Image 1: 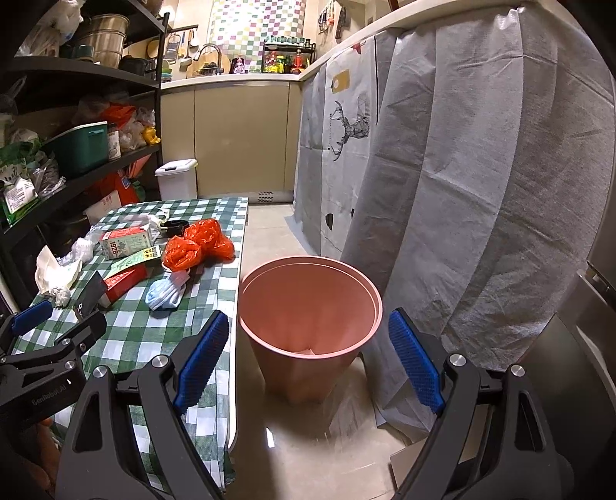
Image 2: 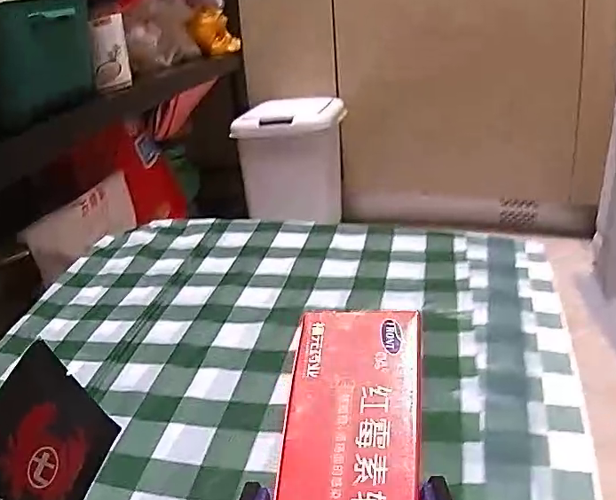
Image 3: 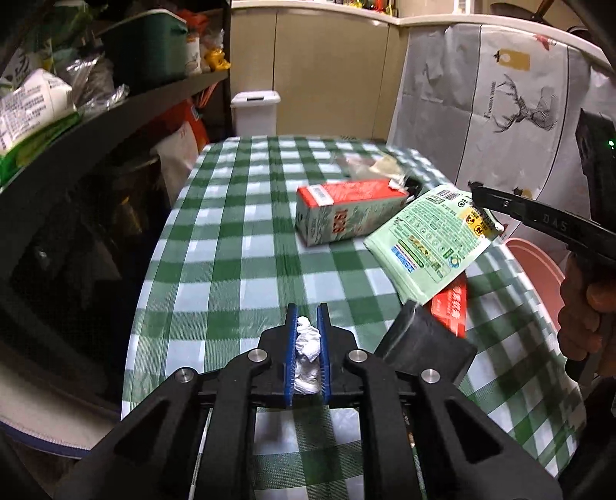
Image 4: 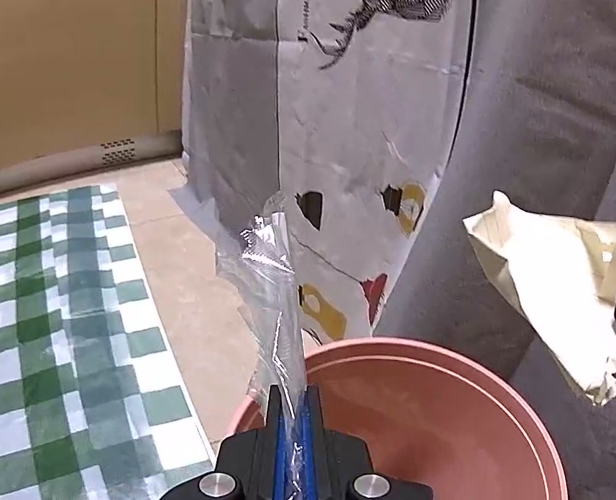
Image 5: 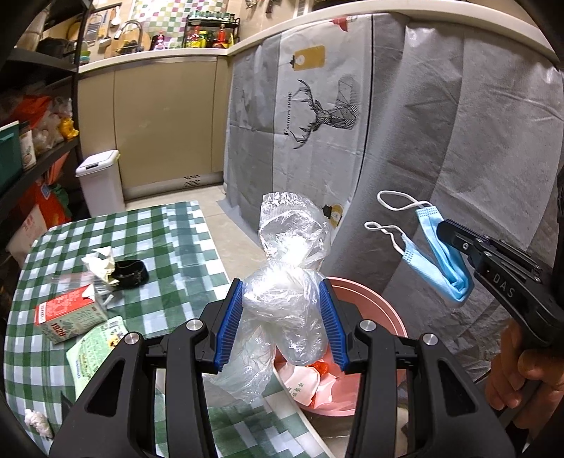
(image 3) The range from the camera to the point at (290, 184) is 325 mm.
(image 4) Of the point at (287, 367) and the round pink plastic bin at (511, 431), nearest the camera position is the point at (287, 367).
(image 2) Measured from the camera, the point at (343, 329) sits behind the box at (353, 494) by 34 mm.
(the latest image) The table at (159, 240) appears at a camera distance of 362 mm.
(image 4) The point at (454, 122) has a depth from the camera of 394 mm.
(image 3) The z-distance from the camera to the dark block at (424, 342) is 137 mm.
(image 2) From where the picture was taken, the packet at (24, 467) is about 166 mm away.
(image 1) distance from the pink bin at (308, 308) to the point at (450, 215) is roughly 366 mm
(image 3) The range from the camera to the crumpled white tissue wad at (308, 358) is 94 mm.
